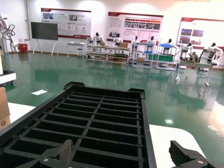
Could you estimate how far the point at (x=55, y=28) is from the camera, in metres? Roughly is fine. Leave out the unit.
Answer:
6.17
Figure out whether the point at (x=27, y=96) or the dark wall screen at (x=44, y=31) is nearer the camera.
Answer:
point at (x=27, y=96)
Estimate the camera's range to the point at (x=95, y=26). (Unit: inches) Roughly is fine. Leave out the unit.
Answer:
249
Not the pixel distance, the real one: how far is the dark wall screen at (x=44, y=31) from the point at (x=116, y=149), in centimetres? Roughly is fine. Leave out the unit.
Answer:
712
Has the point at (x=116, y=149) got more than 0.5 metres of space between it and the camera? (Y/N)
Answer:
N
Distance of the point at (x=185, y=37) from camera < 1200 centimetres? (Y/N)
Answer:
Y
